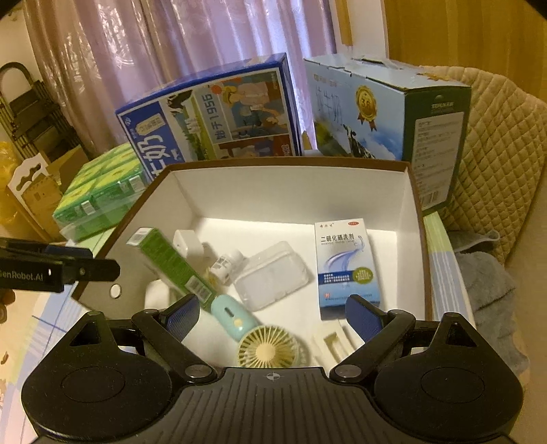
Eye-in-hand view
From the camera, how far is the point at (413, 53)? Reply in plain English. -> The distance from the camera to the point at (413, 53) is 0.327 meters.
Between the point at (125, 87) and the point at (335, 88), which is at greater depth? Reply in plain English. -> Checking the point at (125, 87) against the point at (335, 88), the farther from the camera turns out to be the point at (125, 87).
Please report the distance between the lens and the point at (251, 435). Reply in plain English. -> From the lens, the point at (251, 435) is about 0.038 meters away.
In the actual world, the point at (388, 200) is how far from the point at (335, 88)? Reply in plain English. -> The distance from the point at (388, 200) to the point at (335, 88) is 0.186 meters.
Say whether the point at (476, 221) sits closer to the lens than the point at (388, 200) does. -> No.
